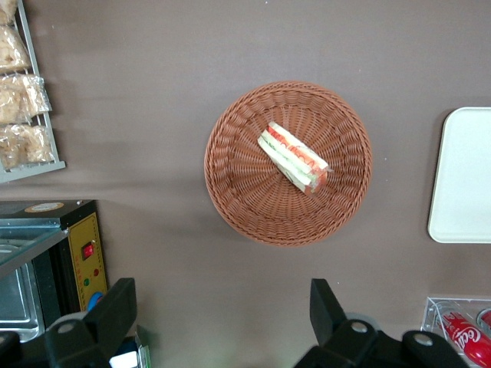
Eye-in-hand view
Relative to the point where the closed fingertips meet, find the position of the sandwich along the camera axes x right, y down, z forward. Give the answer in inches.
=> 3.4, -3.9, 12.4
